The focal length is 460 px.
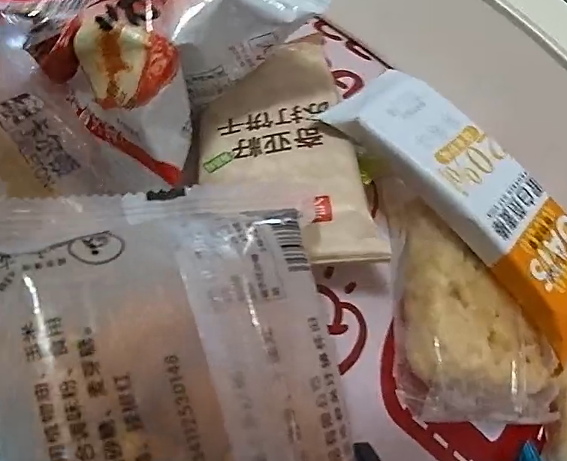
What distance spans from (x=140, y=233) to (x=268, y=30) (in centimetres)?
9.8

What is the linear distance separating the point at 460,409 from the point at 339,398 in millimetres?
77

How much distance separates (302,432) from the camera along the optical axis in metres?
0.082

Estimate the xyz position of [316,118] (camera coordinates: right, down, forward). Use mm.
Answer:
(14, -44, 176)

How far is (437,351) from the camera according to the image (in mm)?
144

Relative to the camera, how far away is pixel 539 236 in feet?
0.481

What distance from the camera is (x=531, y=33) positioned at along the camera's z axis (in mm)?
207

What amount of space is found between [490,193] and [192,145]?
11.4 cm

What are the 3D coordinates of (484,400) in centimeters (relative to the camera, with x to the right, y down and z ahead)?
(7.0, 5.3, 13.8)

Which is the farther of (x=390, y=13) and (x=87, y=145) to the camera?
(x=390, y=13)

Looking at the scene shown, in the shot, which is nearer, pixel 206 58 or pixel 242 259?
pixel 242 259

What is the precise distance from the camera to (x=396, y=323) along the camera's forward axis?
166 mm

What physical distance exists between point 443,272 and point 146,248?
11.2 centimetres

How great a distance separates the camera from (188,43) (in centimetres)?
14.0

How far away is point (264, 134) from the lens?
0.174 metres

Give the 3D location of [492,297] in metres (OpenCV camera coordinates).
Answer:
(0.075, 0.020, 0.150)

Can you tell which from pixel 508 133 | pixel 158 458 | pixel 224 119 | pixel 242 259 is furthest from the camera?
pixel 508 133

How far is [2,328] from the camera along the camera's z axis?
66 millimetres

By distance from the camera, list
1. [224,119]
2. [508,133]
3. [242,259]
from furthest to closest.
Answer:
[508,133]
[224,119]
[242,259]

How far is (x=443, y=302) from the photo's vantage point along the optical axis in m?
0.151

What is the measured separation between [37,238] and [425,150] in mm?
126

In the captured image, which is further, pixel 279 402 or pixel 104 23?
pixel 104 23

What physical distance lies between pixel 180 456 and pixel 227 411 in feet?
0.038
